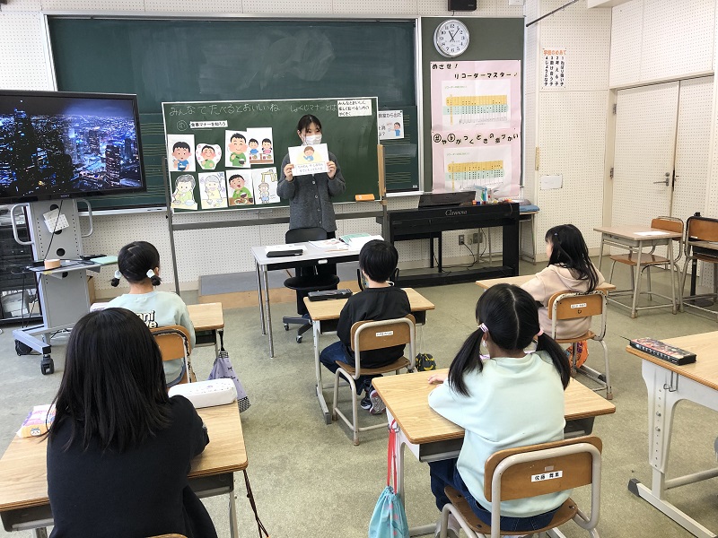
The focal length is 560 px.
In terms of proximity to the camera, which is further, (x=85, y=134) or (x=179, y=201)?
(x=179, y=201)

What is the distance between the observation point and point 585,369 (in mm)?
3660

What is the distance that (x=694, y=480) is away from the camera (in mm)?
2334

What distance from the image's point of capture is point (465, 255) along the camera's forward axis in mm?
7000

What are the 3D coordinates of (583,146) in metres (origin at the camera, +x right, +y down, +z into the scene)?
(2.79, -1.52, 6.92)

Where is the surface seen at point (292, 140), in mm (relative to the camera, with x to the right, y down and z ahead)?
(-688, -1326, 5738)

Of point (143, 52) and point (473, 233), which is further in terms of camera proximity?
point (473, 233)

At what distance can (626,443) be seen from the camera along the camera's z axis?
2809 mm

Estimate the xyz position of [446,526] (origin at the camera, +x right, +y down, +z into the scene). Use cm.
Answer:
(29, 85, 183)

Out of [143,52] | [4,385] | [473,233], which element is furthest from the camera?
[473,233]

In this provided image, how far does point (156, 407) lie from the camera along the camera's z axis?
1.29 metres

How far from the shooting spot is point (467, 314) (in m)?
5.07

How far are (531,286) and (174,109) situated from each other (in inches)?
156

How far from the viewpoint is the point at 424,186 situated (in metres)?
6.50

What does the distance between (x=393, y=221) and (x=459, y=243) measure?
4.85 ft

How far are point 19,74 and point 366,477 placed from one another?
510 centimetres

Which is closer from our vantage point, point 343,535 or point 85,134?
point 343,535

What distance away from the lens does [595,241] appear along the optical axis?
7.25 metres

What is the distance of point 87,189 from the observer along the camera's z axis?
4492 millimetres

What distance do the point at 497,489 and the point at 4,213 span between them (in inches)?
207

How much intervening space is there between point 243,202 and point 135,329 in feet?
15.1

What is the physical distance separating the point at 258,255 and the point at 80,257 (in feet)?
5.13

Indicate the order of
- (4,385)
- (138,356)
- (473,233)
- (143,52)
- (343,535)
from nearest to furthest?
(138,356)
(343,535)
(4,385)
(143,52)
(473,233)
